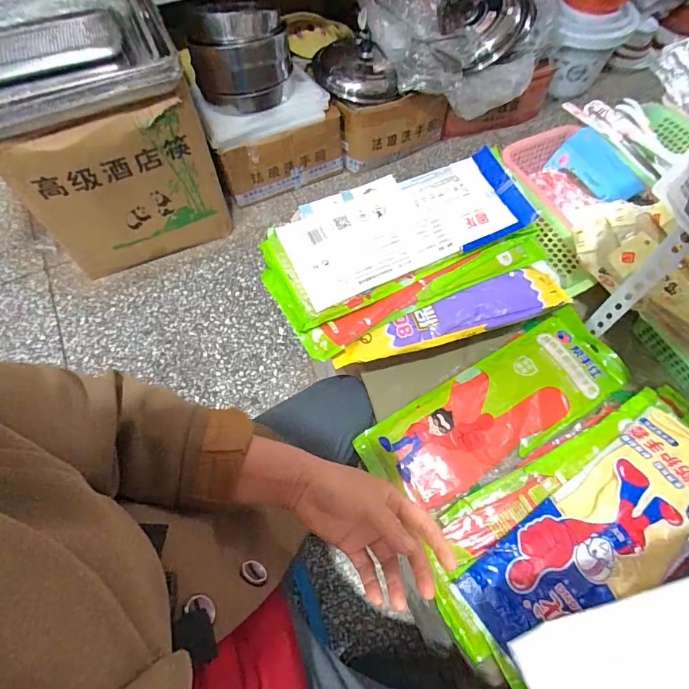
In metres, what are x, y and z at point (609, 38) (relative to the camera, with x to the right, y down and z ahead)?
(1.085, -1.254, 1.700)

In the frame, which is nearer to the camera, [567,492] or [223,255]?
[567,492]

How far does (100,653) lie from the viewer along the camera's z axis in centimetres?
18.1

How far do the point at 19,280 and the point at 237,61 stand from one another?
95.2cm

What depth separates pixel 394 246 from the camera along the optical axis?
1.948ft

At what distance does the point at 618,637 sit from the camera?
326 mm

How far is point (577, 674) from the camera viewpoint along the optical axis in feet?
1.030

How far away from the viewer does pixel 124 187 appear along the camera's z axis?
1.097m

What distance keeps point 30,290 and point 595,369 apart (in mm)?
1535

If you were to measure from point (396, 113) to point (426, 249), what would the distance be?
102.9 cm

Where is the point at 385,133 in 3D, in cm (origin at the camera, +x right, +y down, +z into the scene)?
(14.4, -74.3, 146.0)

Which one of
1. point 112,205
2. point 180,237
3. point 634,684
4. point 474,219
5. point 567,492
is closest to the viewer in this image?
point 634,684

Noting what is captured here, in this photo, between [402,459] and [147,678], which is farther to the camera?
[402,459]

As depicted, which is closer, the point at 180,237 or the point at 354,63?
the point at 180,237

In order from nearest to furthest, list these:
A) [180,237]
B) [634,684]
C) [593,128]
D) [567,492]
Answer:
[634,684]
[567,492]
[593,128]
[180,237]

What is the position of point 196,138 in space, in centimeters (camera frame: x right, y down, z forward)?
(-39.1, -54.5, 109.8)

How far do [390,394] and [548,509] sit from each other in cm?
26.5

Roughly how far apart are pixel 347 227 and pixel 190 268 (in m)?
0.916

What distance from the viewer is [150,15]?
986mm

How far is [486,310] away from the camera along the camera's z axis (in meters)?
0.611

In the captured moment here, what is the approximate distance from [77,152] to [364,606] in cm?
122.4

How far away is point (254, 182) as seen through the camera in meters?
1.403

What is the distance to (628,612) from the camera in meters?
0.337
